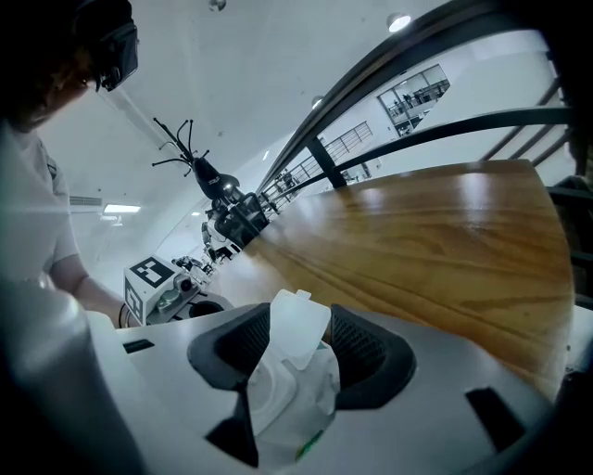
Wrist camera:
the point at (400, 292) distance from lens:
119 millimetres
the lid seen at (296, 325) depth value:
174 millimetres
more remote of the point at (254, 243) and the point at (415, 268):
the point at (254, 243)
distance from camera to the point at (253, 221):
1343 millimetres
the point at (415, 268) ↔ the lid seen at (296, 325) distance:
163 millimetres
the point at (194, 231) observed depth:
4480 millimetres
